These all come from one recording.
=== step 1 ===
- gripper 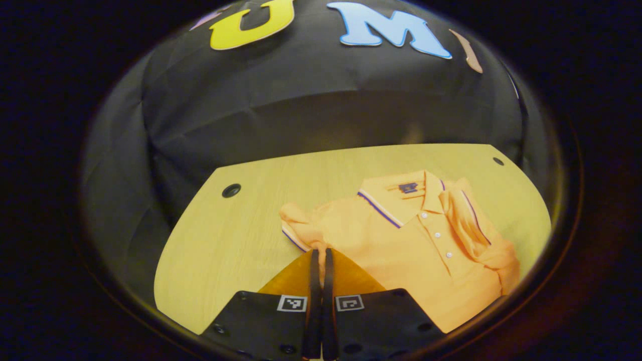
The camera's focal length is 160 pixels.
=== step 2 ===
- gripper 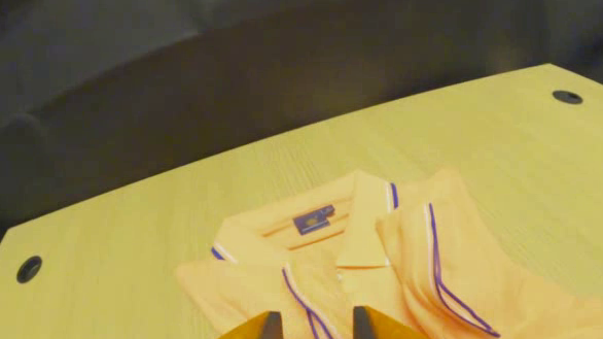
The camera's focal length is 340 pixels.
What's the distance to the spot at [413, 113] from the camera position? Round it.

Looks like 46 cm.

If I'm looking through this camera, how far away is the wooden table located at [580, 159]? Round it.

The depth is 28 cm.

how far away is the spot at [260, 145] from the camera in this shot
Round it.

The depth is 48 cm.

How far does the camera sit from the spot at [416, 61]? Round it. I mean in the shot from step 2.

It's roughly 51 cm from the lens.

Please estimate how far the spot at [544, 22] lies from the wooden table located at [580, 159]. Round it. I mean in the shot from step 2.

Around 45 cm, point to point.

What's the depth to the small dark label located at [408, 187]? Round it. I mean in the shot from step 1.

The small dark label located at [408, 187] sits about 29 cm away.

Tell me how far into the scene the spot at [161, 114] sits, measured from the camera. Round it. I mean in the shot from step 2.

Approximately 47 cm.

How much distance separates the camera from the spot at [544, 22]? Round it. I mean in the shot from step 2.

Maybe 49 cm.

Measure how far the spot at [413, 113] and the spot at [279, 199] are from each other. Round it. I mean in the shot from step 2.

25 cm

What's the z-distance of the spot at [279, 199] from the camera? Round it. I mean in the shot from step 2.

I'd say 36 cm.

